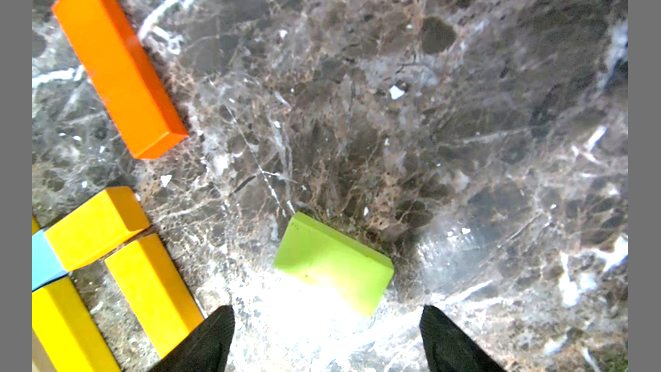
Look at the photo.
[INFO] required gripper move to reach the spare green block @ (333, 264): right by 0.3cm, up by 0.4cm, forward by 2.2cm
